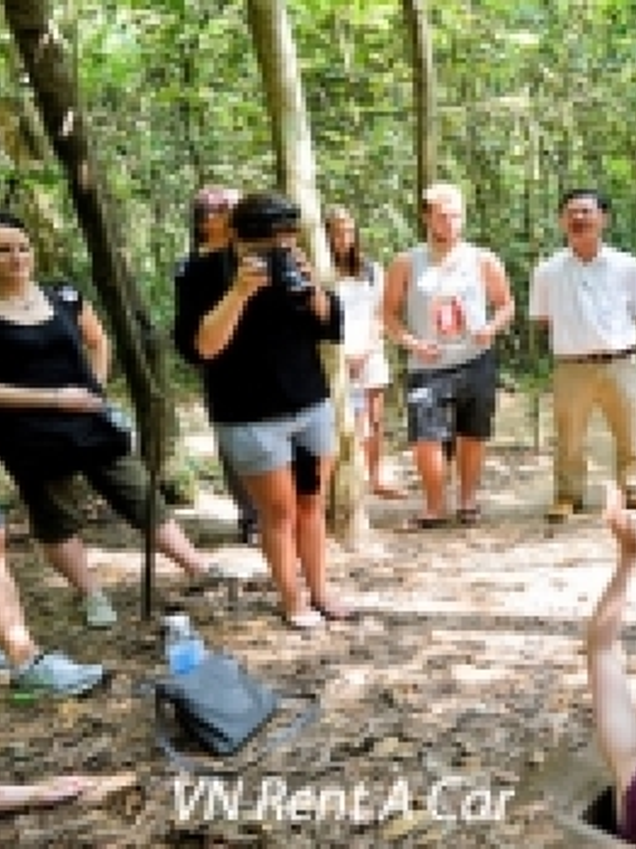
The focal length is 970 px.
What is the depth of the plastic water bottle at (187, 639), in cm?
330.4
